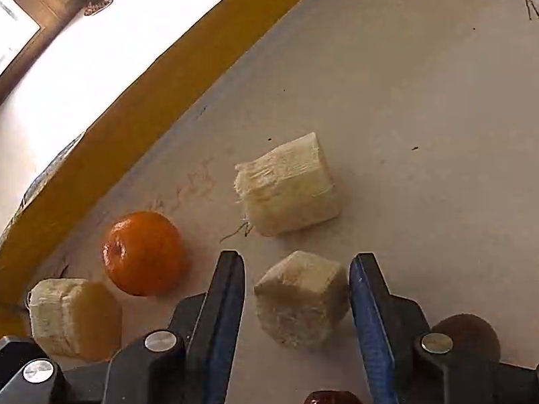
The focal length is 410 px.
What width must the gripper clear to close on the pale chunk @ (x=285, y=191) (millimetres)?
31
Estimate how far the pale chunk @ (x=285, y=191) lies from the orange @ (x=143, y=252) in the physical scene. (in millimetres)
60
